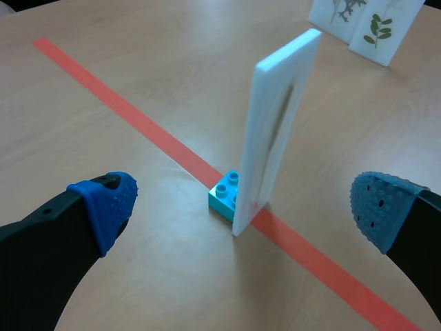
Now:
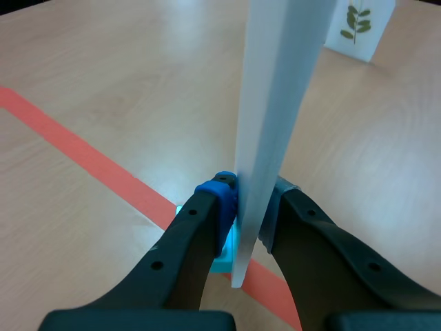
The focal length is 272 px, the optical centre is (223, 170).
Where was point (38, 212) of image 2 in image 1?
[108, 162]
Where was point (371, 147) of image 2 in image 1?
[376, 138]
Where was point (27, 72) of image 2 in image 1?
[92, 51]
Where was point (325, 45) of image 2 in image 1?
[349, 47]
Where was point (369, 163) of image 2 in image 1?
[373, 151]
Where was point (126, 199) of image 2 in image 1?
[174, 159]
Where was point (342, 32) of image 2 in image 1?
[365, 37]
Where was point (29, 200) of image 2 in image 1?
[100, 152]
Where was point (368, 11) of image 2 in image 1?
[390, 20]
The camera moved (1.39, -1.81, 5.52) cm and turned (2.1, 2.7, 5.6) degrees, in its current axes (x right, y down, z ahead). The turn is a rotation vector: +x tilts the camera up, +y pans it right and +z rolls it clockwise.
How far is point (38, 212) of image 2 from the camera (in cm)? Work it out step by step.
Same point in image 1: (108, 162)
Lens distortion: small
Without the rotation = (108, 162) rotated by (-2.1, -2.7, -5.6) degrees = (93, 184)
Parallax in x = 93 − 38 = 55 px
Pixels from centre = 93 − 223 = -130 px
Depth = (focal length × move right − pixels from centre × move ahead) / parallax = (272 × 1.39 − (-130) × 5.52) / 55 = (378.08 − (-717.6)) / 55 = 1095.68 / 55 = 19.9 cm
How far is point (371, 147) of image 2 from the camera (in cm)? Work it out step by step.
Same point in image 1: (376, 138)
Lens distortion: small
Without the rotation = (376, 138) rotated by (-2.1, -2.7, -5.6) degrees = (356, 135)
Parallax in x = 356 − 371 = -15 px
Pixels from centre = 356 − 223 = 133 px
Depth = (focal length × move right − pixels from centre × move ahead) / parallax = (272 × 1.39 − 133 × 5.52) / (-15) = (378.08 − 734.16) / (-15) = -356.08 / (-15) = 23.7 cm
